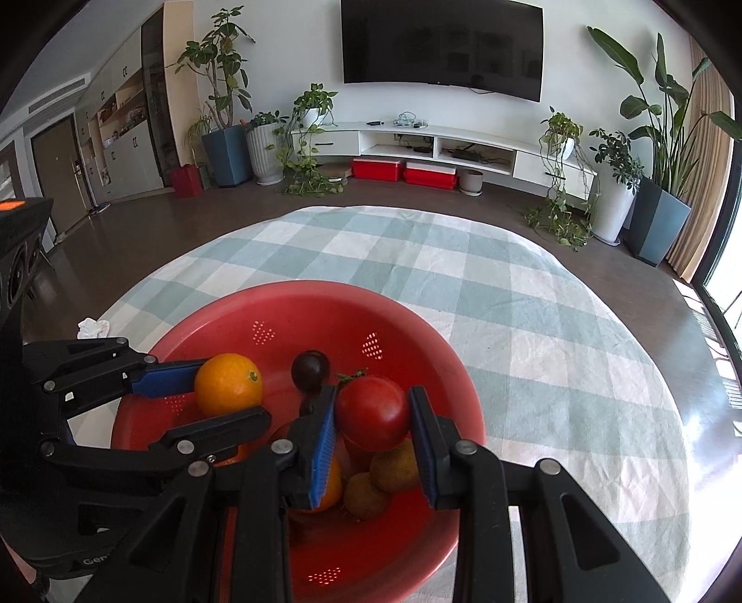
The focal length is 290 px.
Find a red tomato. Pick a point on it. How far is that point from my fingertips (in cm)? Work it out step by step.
Where the fingertips would meet: at (374, 400), depth ≈ 12.9 cm
Red tomato: at (372, 409), depth ≈ 10.1 cm
Ahead = object depth − fingertip depth = 10.1 − 12.9 = -2.8 cm
Right of the fingertips ≈ -0.1 cm
Down from the fingertips ≈ -0.5 cm
Total distance = √(ahead² + right² + down²) = √((-2.8)² + (-0.1)² + (-0.5)²) = 2.8 cm
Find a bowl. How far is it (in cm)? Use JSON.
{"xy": [346, 560], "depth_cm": 9.5}
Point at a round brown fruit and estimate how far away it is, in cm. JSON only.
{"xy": [364, 501], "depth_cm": 11.8}
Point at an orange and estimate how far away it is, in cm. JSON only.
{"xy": [227, 384], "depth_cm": 12.0}
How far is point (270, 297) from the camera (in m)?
0.182
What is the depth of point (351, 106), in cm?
165.9
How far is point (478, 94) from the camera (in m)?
1.344
